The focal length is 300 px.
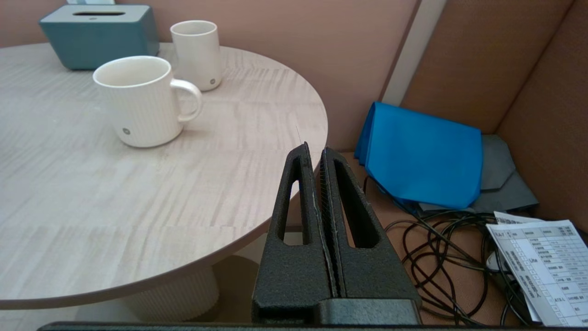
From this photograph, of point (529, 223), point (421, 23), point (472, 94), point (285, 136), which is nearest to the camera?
point (285, 136)

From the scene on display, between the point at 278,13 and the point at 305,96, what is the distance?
0.278 metres

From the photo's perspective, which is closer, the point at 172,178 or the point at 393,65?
the point at 172,178

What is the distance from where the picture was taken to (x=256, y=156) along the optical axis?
40.7 centimetres

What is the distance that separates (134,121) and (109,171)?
0.237ft

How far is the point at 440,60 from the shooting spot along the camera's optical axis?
70.9 cm

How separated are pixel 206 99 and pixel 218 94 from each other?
2.5 centimetres

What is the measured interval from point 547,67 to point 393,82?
1.114ft

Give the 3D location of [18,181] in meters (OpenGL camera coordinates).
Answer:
(-0.339, -0.019, -0.361)

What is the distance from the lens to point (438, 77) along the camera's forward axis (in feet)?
2.407

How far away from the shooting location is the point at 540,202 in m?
0.701

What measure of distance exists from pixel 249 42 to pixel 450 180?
59.9 centimetres

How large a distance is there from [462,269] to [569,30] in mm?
555

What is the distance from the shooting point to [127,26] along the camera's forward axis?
53.0 cm

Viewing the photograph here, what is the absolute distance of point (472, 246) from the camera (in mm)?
665

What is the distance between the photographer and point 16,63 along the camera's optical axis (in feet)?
1.935

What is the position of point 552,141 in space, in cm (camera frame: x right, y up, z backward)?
(59.5, 5.7, -66.6)

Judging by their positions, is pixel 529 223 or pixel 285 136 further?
pixel 529 223

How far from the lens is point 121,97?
357mm

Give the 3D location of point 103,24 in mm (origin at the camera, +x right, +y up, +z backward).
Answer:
(-340, 253, -521)

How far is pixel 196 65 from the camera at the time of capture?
50.4 centimetres

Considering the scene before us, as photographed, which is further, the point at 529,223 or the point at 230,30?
the point at 230,30

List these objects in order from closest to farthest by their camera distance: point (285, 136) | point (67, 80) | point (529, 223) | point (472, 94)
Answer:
point (285, 136) → point (67, 80) → point (529, 223) → point (472, 94)
